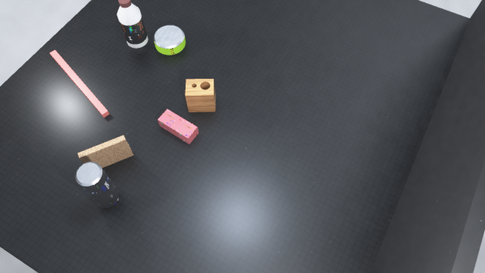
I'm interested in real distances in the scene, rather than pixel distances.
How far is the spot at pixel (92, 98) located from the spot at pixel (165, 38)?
~10.0 inches

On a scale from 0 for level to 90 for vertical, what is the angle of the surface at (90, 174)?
~0°

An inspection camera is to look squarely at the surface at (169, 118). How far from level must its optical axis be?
~90°

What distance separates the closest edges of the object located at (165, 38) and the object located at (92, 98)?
~8.3 inches

